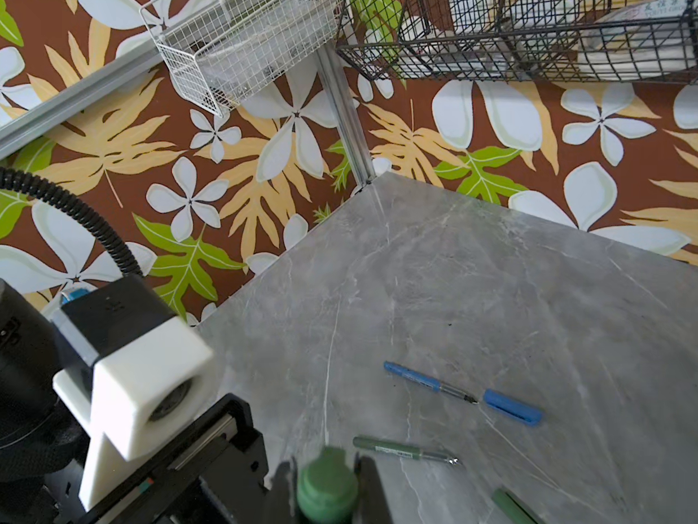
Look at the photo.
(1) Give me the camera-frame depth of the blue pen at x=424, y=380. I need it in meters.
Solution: approx. 0.482 m
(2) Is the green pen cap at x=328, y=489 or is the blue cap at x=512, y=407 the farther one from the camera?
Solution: the blue cap
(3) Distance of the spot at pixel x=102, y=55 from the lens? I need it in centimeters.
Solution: approx. 53.8 cm
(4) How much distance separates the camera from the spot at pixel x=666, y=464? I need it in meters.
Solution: approx. 0.362 m
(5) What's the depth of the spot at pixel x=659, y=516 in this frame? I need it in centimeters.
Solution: approx. 33.9 cm
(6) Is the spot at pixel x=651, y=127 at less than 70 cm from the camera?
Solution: yep
